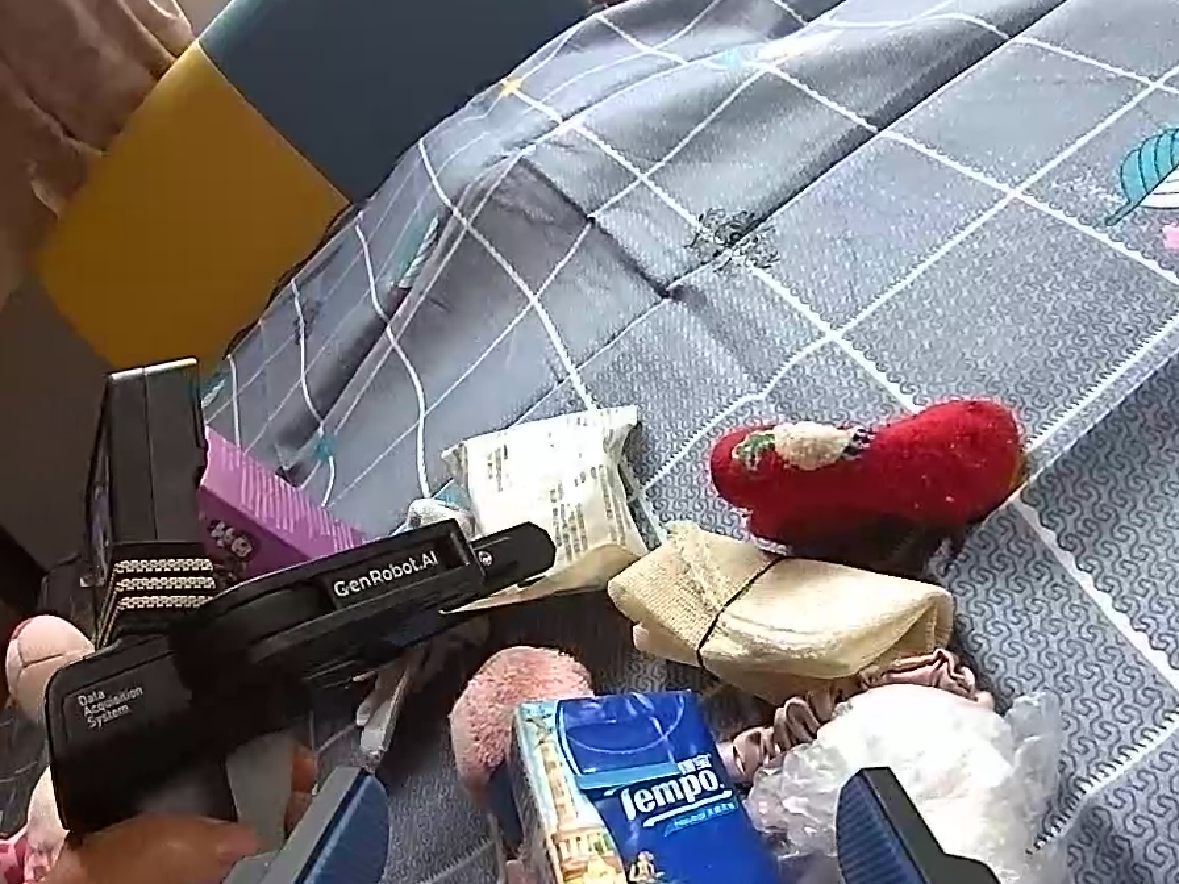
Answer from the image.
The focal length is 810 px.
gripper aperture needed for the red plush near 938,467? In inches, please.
1.2 inches
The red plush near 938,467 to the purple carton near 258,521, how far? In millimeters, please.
297 millimeters
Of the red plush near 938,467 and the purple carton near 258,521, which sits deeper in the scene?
The purple carton
